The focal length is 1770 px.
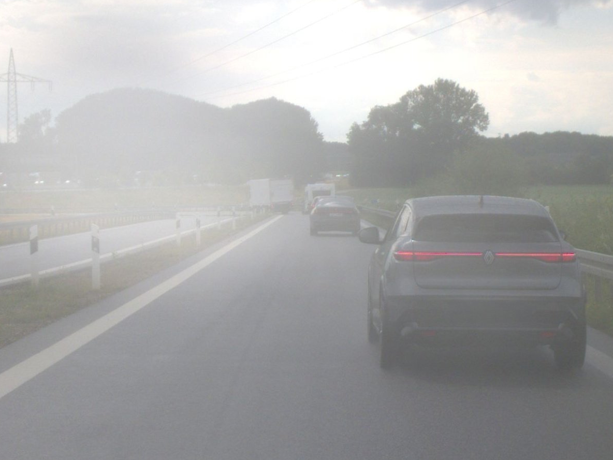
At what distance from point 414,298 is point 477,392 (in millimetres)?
889

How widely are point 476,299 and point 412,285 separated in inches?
20.3

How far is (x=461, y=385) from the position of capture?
46.1 ft

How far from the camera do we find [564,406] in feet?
46.1

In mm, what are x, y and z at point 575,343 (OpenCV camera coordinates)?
(2136, 891, 14094)

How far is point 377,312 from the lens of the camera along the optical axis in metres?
14.1

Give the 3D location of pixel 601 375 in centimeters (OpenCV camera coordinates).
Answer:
(233, 114, 1404)

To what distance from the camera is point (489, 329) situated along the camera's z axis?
14059mm

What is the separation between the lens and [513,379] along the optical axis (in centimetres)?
1407

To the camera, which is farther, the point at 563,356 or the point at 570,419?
the point at 563,356

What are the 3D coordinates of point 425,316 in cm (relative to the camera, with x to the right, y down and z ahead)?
(95, 68, 1411)

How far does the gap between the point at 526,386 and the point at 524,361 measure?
0.65ft

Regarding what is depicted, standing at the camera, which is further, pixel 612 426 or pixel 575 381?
pixel 575 381

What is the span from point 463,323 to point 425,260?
23.0 inches

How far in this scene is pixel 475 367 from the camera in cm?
1410

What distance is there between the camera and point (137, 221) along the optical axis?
29.1 m

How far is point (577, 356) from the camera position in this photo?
46.4 feet

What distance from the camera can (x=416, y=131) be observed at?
14204mm

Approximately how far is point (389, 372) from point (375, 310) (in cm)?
50

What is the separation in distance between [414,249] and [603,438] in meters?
3.08
